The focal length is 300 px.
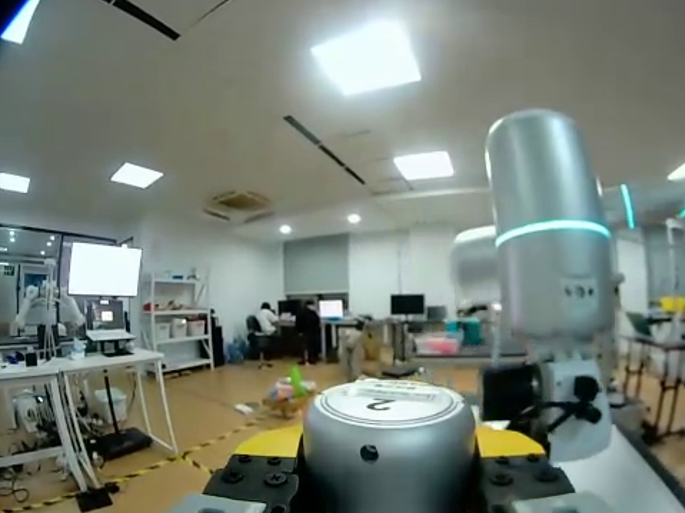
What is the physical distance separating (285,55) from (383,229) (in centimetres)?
423.2

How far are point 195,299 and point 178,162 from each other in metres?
2.74

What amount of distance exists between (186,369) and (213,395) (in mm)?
1624

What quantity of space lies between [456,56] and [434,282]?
13.583 ft

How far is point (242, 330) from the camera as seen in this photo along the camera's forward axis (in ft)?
18.44

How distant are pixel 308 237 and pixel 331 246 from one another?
561 millimetres

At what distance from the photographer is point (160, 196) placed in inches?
151.12

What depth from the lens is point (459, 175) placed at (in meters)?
3.53

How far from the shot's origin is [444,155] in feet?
9.95

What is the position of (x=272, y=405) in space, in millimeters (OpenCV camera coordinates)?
(-676, 1301, 2450)

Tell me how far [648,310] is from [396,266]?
4895 millimetres

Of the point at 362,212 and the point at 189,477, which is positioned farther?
the point at 362,212

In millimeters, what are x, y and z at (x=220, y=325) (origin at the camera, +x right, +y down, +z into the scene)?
(-2285, 1183, 5204)

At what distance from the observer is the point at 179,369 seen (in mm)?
4176

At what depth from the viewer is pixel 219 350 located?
4926 millimetres

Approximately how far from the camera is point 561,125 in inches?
7.22

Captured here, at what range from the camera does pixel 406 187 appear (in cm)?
404.1

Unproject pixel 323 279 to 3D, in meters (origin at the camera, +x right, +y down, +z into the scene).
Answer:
(-0.370, 0.447, 5.998)

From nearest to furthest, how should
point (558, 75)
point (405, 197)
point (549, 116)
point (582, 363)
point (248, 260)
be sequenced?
point (582, 363)
point (549, 116)
point (558, 75)
point (405, 197)
point (248, 260)

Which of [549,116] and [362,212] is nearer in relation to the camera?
[549,116]

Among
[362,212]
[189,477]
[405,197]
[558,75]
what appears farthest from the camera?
[362,212]

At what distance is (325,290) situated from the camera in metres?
5.96

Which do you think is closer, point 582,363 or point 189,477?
point 582,363
